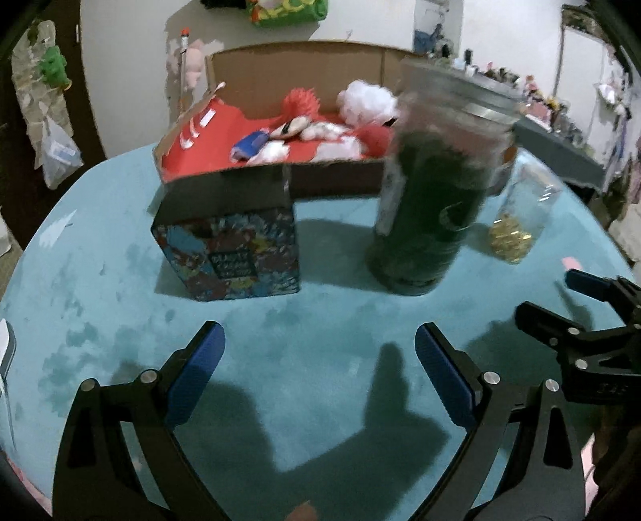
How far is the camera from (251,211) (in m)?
0.10

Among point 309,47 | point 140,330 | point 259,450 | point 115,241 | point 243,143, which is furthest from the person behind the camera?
point 309,47

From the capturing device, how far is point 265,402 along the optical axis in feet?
0.34

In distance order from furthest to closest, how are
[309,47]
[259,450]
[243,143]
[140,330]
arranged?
[309,47], [243,143], [140,330], [259,450]

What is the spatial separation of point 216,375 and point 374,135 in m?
0.27

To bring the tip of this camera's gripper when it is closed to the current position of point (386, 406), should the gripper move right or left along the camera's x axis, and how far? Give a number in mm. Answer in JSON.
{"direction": "right", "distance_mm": 34}

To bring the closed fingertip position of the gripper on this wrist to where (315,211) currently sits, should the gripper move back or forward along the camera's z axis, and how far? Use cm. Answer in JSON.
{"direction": "forward", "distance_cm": 7.0}

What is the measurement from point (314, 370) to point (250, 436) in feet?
0.16

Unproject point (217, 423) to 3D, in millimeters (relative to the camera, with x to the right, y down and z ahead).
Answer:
(-49, 82, 93)

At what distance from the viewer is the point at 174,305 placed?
0.14 m

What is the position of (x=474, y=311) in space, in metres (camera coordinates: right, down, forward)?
(0.103, 0.036, 0.137)

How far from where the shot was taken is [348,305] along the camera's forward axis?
142 millimetres

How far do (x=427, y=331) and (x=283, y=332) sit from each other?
0.07 meters

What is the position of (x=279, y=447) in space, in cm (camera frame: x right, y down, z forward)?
(-1.8, 8.8, 8.8)

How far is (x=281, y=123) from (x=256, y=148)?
120mm

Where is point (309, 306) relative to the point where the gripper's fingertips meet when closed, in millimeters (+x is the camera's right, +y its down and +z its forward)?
(-5, -5, 11)

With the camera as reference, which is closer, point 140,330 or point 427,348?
point 427,348

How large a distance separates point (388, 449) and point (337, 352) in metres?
0.06

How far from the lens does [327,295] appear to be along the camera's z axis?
0.15 m

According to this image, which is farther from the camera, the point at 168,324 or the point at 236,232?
the point at 168,324

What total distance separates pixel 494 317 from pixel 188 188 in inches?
7.96

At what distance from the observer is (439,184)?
0.301ft

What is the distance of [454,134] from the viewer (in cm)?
7.5

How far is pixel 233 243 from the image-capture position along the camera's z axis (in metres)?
0.11

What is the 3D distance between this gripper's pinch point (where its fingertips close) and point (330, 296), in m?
0.02

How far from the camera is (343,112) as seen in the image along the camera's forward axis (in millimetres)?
325
